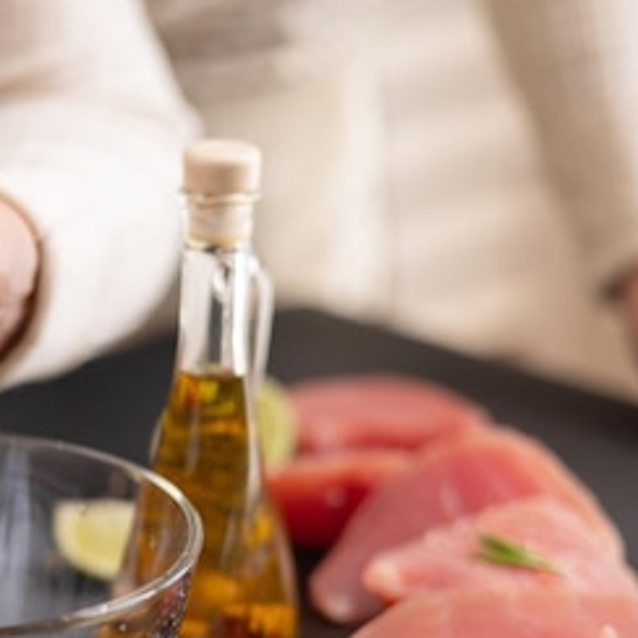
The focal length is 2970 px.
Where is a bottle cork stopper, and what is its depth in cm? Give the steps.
Pixel: (220, 189)
Opposite edges: (218, 244), (223, 139)
Size in pixels = sqrt((223 - 218)**2 + (244 - 139)**2) = 105 px
Real size ~ 3.3 cm
Distance = focal length * real size / size in pixels = 2970 * 3.3 / 105 = 93.3 cm
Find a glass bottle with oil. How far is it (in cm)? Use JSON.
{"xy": [226, 479], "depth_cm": 98.6}
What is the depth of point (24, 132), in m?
1.116
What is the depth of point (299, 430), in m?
1.205
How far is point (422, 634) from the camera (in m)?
0.976
